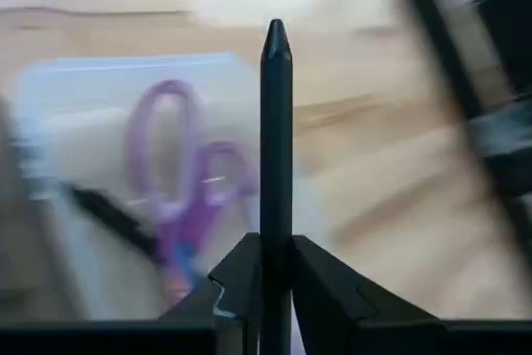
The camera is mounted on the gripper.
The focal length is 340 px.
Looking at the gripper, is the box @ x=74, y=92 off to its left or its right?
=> left
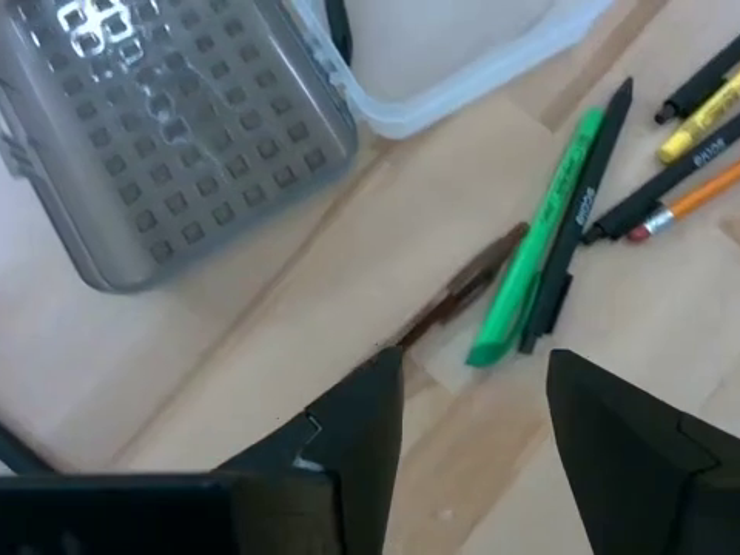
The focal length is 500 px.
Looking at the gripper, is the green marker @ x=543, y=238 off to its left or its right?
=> right
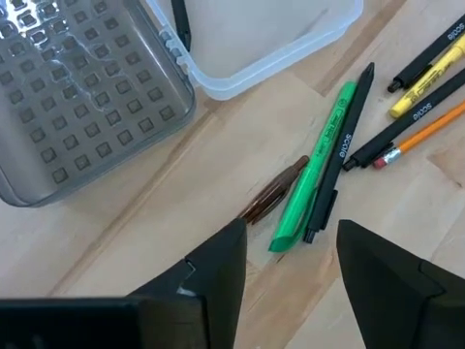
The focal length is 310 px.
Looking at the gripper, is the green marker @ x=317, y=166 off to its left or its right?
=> right
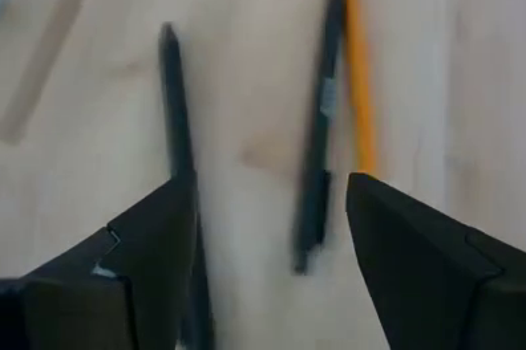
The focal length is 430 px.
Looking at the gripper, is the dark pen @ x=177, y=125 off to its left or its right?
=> left
